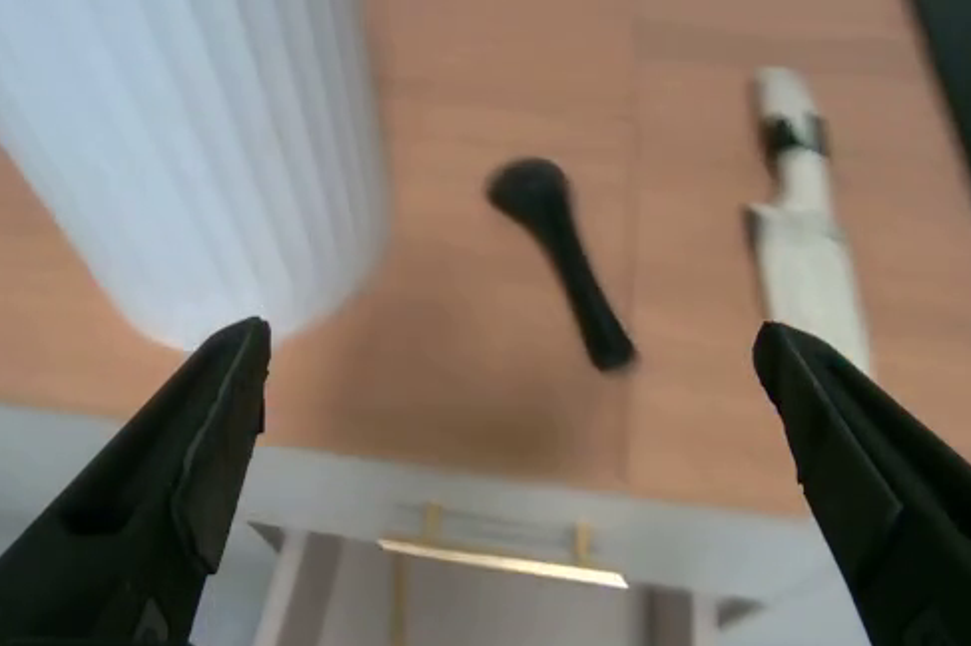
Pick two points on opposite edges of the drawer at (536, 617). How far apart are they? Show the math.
Actual span: about 36.3 cm
Edges: (263, 614), (717, 620)
Span in the image = sqrt((717 - 263)^2 + (620 - 614)^2) = 454 px
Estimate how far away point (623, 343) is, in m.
0.33
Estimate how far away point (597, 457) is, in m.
0.32
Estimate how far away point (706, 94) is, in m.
0.48
